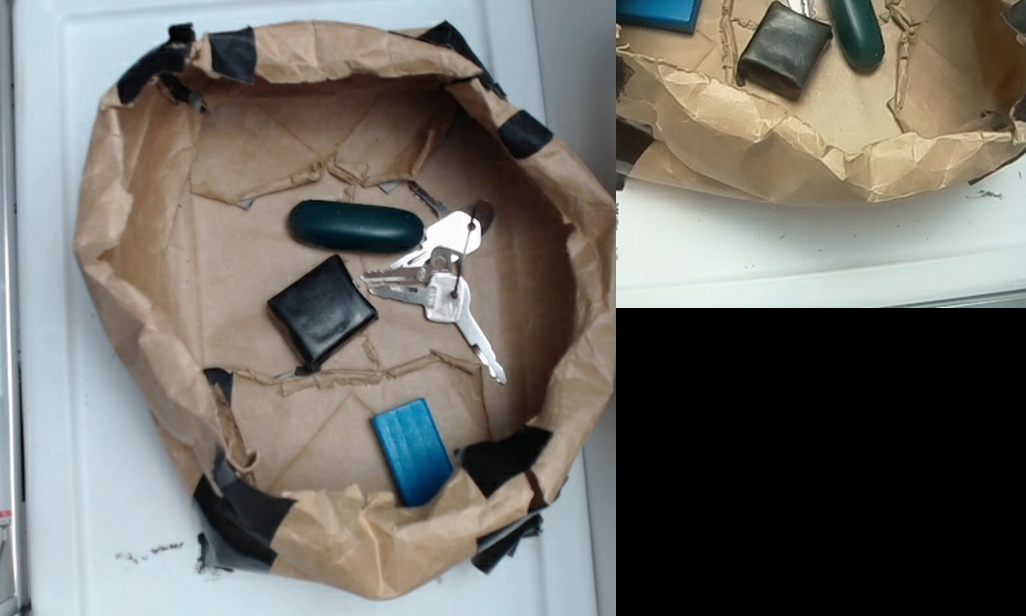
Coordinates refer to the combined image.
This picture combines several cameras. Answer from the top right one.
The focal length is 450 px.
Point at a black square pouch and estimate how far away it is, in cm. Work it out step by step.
Pixel: (786, 46)
Edges: (765, 88), (802, 14)
Size in the image = sqrt((802 - 765)^2 + (88 - 14)^2) = 83 px
True size: about 5.0 cm
Distance from the camera = focal length * true size / size in the image = 450 * 5.0 / 83 = 27.1 cm
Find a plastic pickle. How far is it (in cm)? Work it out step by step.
Pixel: (854, 12)
Edges: (831, 23), (873, 9)
Size in the image = sqrt((873 - 831)^2 + (23 - 9)^2) = 44 px
True size: about 2.7 cm
Distance from the camera = focal length * true size / size in the image = 450 * 2.7 / 44 = 27.6 cm
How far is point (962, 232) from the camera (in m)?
0.283
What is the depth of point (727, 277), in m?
0.283
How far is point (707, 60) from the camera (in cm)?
29.1
